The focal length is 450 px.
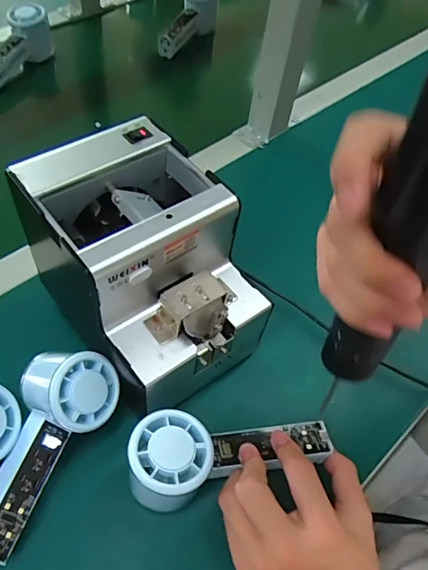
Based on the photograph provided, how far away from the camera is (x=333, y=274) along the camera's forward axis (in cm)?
22.7

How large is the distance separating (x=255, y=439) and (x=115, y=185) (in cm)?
22.4

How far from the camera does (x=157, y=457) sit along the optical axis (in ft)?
0.951

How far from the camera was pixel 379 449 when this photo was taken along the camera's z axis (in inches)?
15.55

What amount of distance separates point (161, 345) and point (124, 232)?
0.086 m

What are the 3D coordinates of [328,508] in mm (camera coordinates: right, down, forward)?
(71, 140, 275)

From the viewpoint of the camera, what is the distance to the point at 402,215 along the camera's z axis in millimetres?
196

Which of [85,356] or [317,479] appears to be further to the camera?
[85,356]

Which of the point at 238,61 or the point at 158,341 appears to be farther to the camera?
the point at 238,61

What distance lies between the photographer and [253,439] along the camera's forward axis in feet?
1.085

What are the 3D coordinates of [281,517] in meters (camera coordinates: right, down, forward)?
(0.041, 0.145, 0.272)

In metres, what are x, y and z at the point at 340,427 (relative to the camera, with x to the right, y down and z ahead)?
(0.111, 0.128, 0.400)

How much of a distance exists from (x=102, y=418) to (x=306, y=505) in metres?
0.155

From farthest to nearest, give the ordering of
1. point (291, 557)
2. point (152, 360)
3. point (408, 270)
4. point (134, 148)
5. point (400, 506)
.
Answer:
point (400, 506) > point (134, 148) > point (152, 360) > point (291, 557) > point (408, 270)

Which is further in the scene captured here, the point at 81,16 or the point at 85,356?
the point at 81,16

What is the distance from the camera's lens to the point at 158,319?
1.093 ft

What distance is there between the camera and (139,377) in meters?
0.305

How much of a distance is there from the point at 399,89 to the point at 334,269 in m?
0.678

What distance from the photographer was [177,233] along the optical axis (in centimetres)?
30.4

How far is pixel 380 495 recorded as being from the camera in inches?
20.72

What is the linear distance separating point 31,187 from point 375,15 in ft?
3.841

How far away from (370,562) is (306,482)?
0.065 meters

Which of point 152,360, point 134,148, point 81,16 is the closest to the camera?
point 152,360
